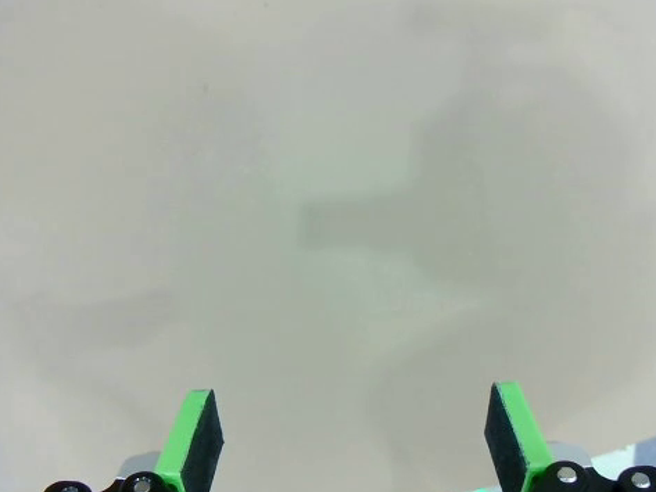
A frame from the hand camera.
Q: Could you estimate how far the tan tabletop at [321, 189] is from the camera? Answer in millimeters. Roughly is fine. Tell me briefly.
A: The depth of the tan tabletop at [321, 189] is 297 millimetres.
Q: How much distance separates the camera from point [223, 207]? Answer in millimeters. Roughly is fine. Tell me briefly.
A: The estimated depth of point [223, 207] from the camera is 303 millimetres.
Q: Straight-line distance, the tan tabletop at [321, 189] to point [341, 331]? Answer in millimeters. Roughly is fine. Tell me briefly.
A: Measured in 3D, the distance from the tan tabletop at [321, 189] to point [341, 331] is 94 millimetres.
Q: What's the range from the camera to point [466, 187]? Answer in millimeters. Roughly is fine. Tell me briefly.
A: Point [466, 187] is at a depth of 290 millimetres.
Q: From point [466, 187], how far is point [223, 207]? Answer in millimeters. Roughly is fine. Tell me briefly.
A: From point [466, 187] to point [223, 207] it is 147 millimetres.
Q: Point [136, 397] closer than 630 millimetres to the lens?
A: Yes
